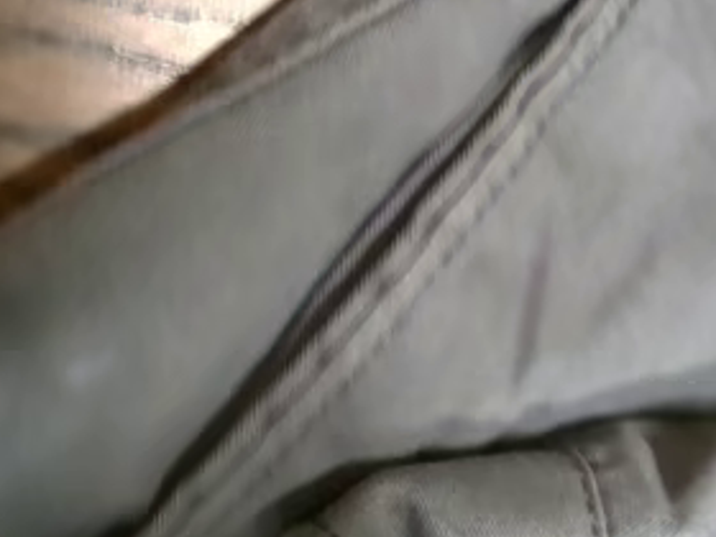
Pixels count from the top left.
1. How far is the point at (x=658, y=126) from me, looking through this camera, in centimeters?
11.6 cm.
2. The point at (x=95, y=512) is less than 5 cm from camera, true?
No.
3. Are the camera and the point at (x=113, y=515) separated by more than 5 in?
No.
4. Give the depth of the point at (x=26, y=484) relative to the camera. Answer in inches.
3.6 in.
